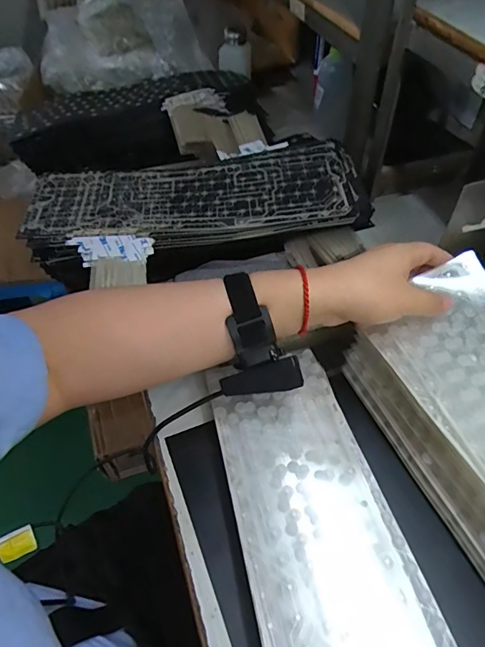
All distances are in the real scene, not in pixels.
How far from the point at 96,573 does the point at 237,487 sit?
0.897ft

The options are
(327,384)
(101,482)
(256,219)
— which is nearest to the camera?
(327,384)

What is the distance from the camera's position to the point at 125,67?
837 mm

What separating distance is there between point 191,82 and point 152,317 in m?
0.59

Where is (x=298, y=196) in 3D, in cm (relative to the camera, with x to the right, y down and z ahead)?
(6.7, -15.1, 52.3)

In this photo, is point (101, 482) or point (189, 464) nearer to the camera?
point (189, 464)

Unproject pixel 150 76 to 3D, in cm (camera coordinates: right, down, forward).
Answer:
(-17.1, -45.7, 81.4)

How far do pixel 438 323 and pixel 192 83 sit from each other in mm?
616

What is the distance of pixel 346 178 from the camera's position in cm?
53.6

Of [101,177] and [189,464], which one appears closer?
[189,464]

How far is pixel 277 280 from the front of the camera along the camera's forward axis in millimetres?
362

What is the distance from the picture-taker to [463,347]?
1.281ft

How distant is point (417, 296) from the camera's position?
0.37 m

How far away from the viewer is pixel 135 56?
0.86m

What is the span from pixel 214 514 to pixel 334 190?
37.7 centimetres

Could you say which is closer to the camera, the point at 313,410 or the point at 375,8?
the point at 313,410

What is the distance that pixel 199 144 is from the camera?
656mm

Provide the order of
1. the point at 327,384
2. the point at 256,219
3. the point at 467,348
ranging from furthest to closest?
the point at 256,219
the point at 327,384
the point at 467,348

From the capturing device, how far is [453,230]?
1.478 ft

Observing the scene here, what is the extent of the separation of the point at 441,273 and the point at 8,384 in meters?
0.39

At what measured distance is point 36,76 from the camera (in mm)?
752

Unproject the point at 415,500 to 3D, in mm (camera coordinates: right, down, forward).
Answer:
(156, 160, 396)

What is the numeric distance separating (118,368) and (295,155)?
0.37m
